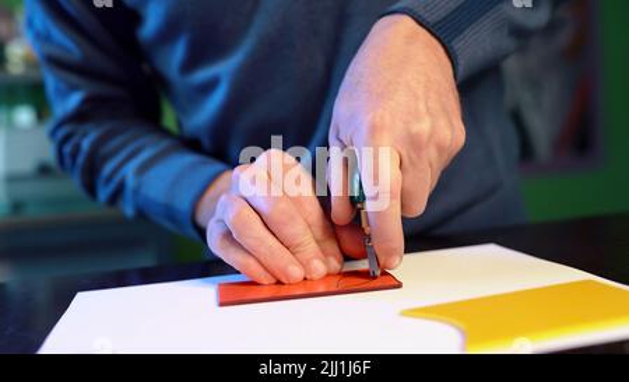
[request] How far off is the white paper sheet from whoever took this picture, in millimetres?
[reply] 534 millimetres from the camera.
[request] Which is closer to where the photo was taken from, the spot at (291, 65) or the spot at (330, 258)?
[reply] The spot at (330, 258), I think.
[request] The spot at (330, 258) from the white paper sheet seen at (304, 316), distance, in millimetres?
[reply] 106 millimetres
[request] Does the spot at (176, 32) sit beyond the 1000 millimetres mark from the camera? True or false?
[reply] False.
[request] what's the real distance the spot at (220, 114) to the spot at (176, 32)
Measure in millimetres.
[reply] That's roughly 82 millimetres.
